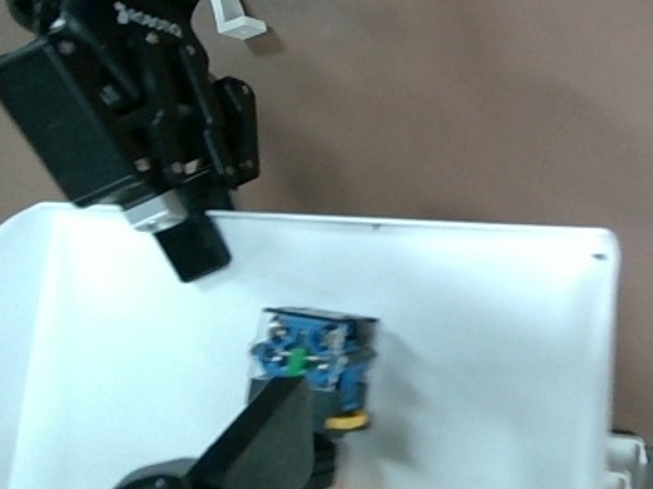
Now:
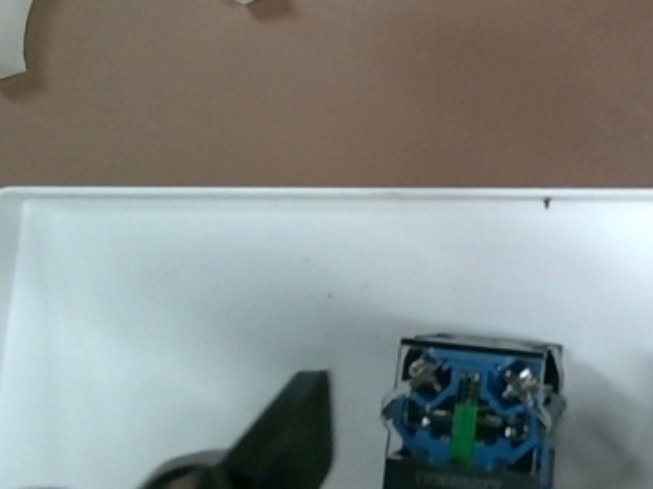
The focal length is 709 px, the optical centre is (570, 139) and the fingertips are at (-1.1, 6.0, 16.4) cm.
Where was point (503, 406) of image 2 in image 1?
[318, 350]
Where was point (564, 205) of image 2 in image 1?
[387, 229]
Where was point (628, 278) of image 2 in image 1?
[423, 276]
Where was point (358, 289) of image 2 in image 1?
[259, 277]
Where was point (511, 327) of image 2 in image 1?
[351, 307]
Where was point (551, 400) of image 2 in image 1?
[356, 350]
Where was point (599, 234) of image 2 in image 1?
[406, 249]
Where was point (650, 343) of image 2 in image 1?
[433, 322]
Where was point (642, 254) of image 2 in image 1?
[431, 261]
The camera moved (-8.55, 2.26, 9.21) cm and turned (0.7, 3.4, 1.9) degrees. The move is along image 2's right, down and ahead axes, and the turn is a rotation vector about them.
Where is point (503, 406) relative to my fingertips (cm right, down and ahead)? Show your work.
In image 1: (318, 350)
Lens distortion: small
Corrected for the turn = (318, 350) rotated by (-0.7, -3.4, -1.9) degrees = (276, 374)
Parallax in x = 276 − 503 = -227 px
Pixels from centre = 276 − 570 = -294 px
Depth = (focal length × move right − pixels from centre × move ahead) / parallax = (709 × (-8.55) − (-294) × 9.21) / (-227) = (-6061.95 − (-2707.74)) / (-227) = -3354.21 / (-227) = 14.8 cm
Right of the camera = (x − centre x) × depth / focal length = (503 − 570) × 14.8 / 709 = -1.4 cm
Down from the camera = (y − centre y) × depth / focal length = (406 − 139) × 14.8 / 709 = 5.6 cm
Offset = (right, down, depth) − fingertips = (-1.4, 5.6, 14.8) − (-1.1, 6.0, 16.4) = (-0.3, -0.4, -1.6) cm
Would the fingertips close on that exact spot? yes
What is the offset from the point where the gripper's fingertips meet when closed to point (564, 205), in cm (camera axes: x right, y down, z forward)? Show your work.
In image 1: (387, 229)
Lens distortion: small
Corrected for the turn = (387, 229) rotated by (-0.7, -3.4, -1.9) degrees = (344, 246)
Parallax in x = 344 − 564 = -220 px
Pixels from centre = 344 − 570 = -226 px
Depth = (focal length × move right − pixels from centre × move ahead) / parallax = (709 × (-8.55) − (-226) × 9.21) / (-220) = (-6061.95 − (-2081.46)) / (-220) = -3980.49 / (-220) = 18.1 cm
Right of the camera = (x − centre x) × depth / focal length = (564 − 570) × 18.1 / 709 = -0.2 cm
Down from the camera = (y − centre y) × depth / focal length = (205 − 139) × 18.1 / 709 = 1.7 cm
Offset = (right, down, depth) − fingertips = (-0.2, 1.7, 18.1) − (-1.1, 6.0, 16.4) = (0.9, -4.3, 1.7) cm
Would the fingertips close on that exact spot? no
